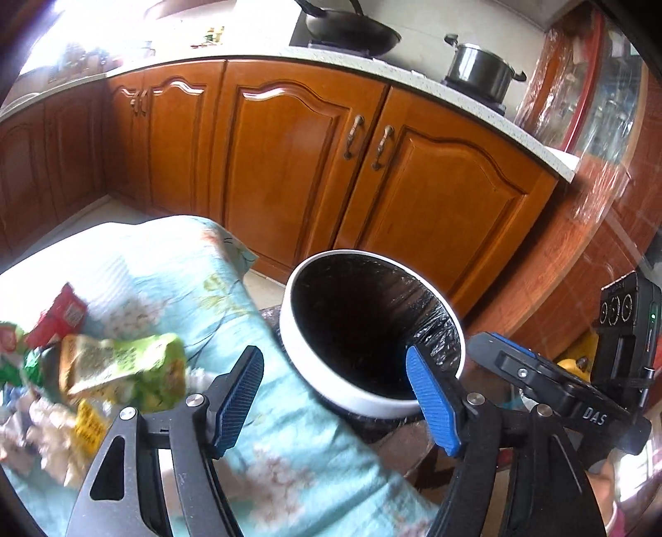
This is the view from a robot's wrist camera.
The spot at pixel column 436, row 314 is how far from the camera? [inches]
12.0 in

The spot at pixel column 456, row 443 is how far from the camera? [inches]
2.3 in

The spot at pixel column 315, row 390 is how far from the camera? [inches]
8.0 in

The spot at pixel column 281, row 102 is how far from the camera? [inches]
19.8 in

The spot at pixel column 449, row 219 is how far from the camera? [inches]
22.2 in

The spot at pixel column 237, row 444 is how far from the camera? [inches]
5.9 in

